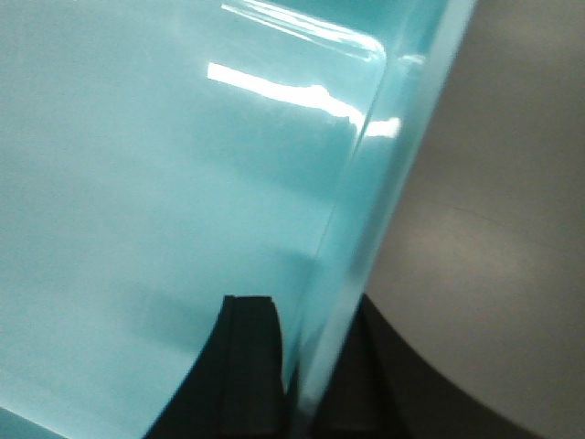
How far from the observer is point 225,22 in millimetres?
202

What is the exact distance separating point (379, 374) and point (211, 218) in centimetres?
13.3

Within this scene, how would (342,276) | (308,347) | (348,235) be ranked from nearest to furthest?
(308,347) < (342,276) < (348,235)

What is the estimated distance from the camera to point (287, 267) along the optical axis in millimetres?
207

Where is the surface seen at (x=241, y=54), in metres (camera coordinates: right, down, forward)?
(-0.021, -0.066, 0.197)

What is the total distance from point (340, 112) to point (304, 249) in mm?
64

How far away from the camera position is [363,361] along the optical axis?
84 mm

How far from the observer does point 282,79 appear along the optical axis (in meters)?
0.20

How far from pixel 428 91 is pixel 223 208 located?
102 millimetres

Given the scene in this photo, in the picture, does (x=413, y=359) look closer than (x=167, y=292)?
Yes

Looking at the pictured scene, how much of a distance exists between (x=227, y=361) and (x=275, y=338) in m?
0.01

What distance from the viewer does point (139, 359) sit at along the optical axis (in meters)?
0.20

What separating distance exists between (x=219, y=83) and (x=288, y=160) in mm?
45

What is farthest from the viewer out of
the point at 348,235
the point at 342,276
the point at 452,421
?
the point at 348,235

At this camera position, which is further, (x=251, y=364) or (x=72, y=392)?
(x=72, y=392)

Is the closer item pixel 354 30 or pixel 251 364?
pixel 251 364

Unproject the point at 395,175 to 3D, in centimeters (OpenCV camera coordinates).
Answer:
(5.1, -1.5, 21.9)

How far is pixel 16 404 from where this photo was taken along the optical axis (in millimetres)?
211

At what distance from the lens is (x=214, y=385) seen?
0.08 metres

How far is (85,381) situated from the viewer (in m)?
0.20

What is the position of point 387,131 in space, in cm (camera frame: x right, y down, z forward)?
(3.7, -2.8, 17.3)

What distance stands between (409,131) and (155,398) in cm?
17.1

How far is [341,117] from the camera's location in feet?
0.66
